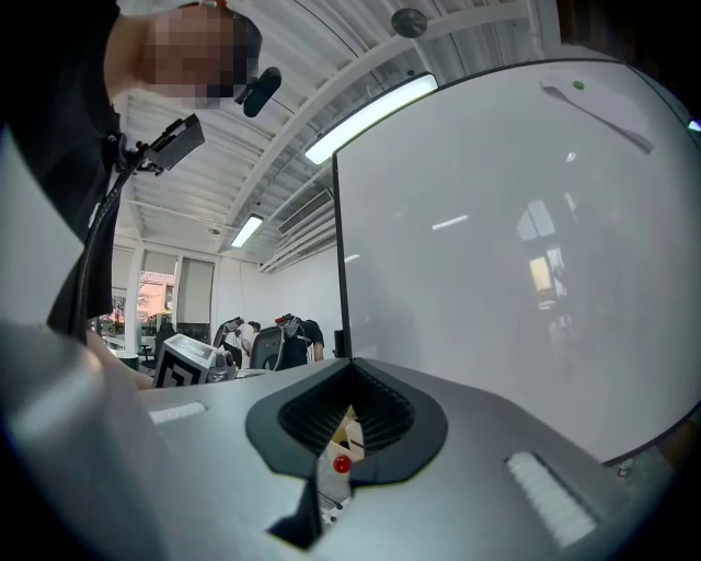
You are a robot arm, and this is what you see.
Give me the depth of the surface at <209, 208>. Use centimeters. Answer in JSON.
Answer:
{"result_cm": 199.0}
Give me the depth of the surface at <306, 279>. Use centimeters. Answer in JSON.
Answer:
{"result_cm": 335.1}
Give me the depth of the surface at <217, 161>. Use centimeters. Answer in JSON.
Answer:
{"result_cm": 132.4}
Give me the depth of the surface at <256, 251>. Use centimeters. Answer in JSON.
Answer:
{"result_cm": 359.5}
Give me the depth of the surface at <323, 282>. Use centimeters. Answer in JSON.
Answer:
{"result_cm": 303.0}
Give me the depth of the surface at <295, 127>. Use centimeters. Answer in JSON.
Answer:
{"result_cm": 106.0}
